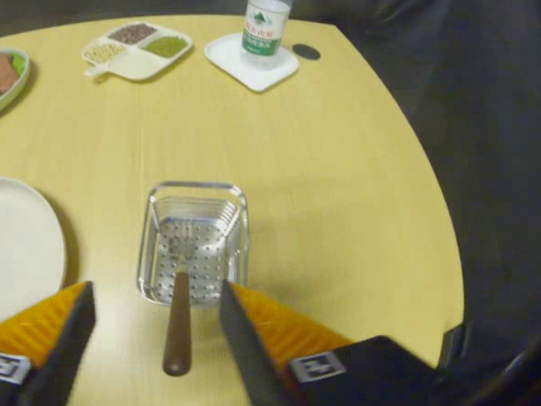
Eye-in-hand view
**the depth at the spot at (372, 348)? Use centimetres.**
8.9 centimetres.

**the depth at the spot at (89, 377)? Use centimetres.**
22.9 centimetres.

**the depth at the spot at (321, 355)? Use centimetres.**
8.6 centimetres.

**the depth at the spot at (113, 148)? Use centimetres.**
33.7 centimetres.

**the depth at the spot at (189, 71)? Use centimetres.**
42.0 centimetres.

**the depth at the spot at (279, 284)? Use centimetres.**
33.2 centimetres.

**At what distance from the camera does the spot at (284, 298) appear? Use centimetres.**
32.6 centimetres.

